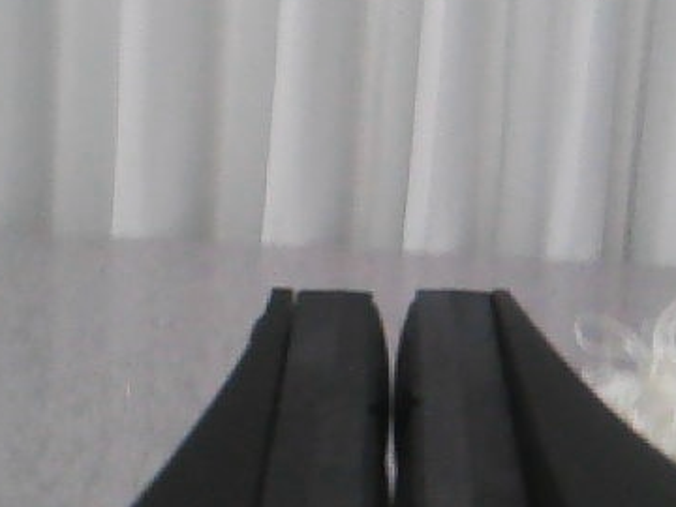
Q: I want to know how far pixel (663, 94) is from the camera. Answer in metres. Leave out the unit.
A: 0.809
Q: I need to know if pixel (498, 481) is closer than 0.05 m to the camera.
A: No.
